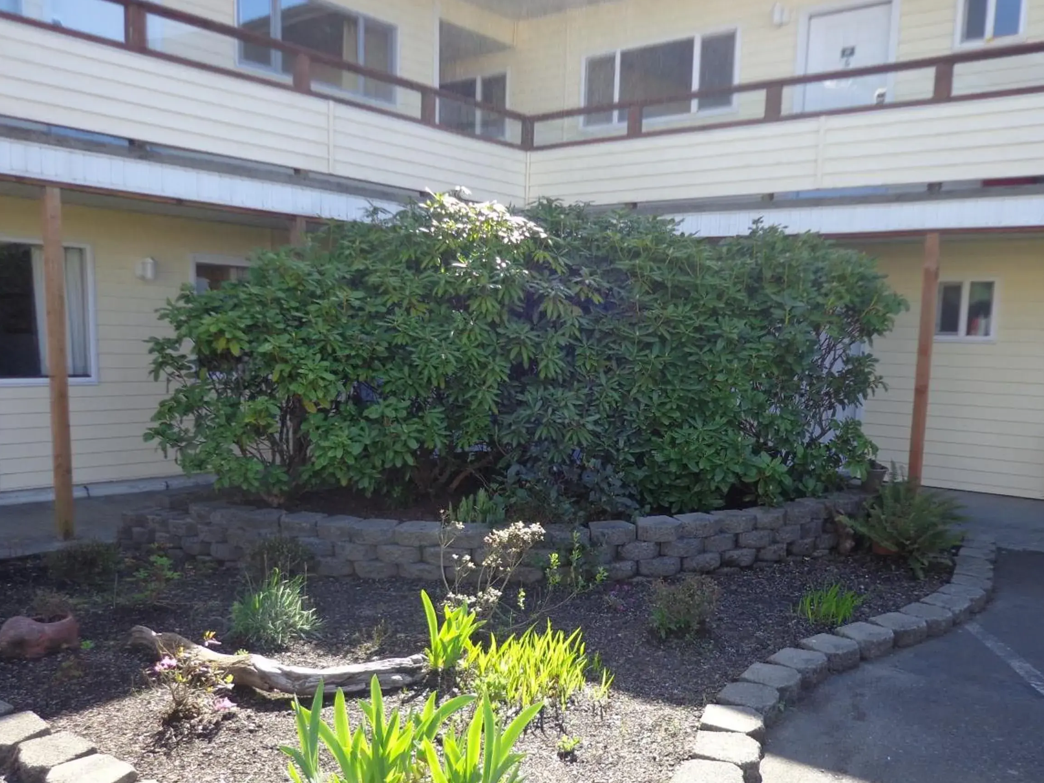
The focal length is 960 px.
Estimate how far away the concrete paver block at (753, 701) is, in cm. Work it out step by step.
Edges: (724, 687), (781, 710)
Actual size ≈ 30.6 cm
Apparent size = √((781 − 724)² + (710 − 687)²) = 61 px
Distance = focal length × actual size / apparent size = 960 × 30.6 / 61 = 481.6 cm
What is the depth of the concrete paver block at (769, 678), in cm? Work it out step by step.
Edges: (749, 666), (800, 691)
Actual size ≈ 30.0 cm
Apparent size = √((800 − 749)² + (691 − 666)²) = 57 px
Distance = focal length × actual size / apparent size = 960 × 30.0 / 57 = 505.3 cm
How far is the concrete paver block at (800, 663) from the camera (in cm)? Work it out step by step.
Edges: (783, 648), (824, 678)
Actual size ≈ 28.2 cm
Apparent size = √((824 − 783)² + (678 − 648)²) = 51 px
Distance = focal length × actual size / apparent size = 960 × 28.2 / 51 = 530.8 cm
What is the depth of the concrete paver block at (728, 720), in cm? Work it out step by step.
Edges: (701, 716), (765, 728)
Actual size ≈ 30.5 cm
Apparent size = √((765 − 701)² + (728 − 716)²) = 65 px
Distance = focal length × actual size / apparent size = 960 × 30.5 / 65 = 450.5 cm
